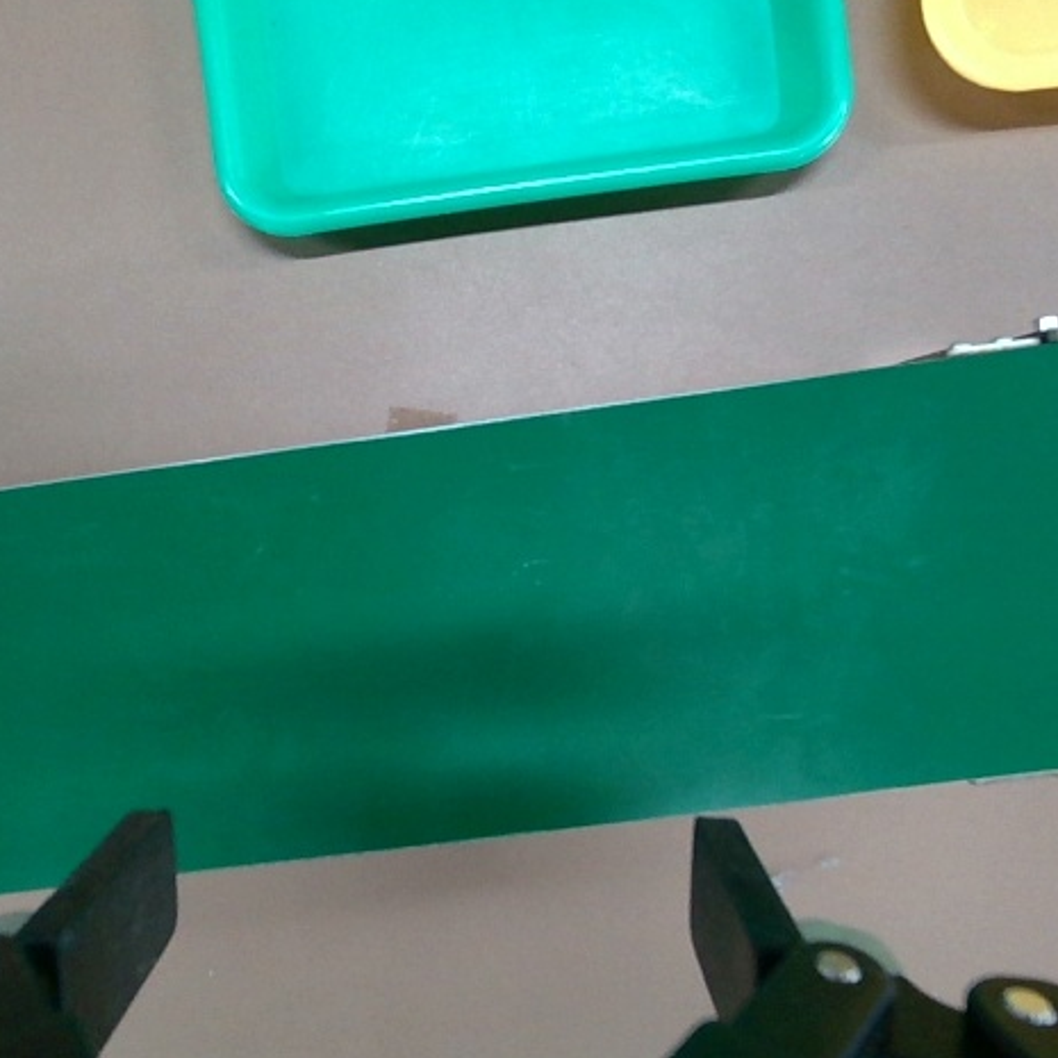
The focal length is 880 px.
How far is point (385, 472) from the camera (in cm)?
31.2
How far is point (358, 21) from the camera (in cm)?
36.9
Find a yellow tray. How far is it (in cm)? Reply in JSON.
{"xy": [1011, 26], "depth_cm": 35.8}
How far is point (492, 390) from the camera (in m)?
0.377
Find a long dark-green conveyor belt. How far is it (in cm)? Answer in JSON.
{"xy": [895, 576], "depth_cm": 30.6}
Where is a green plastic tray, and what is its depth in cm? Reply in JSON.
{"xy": [381, 94], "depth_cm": 37.0}
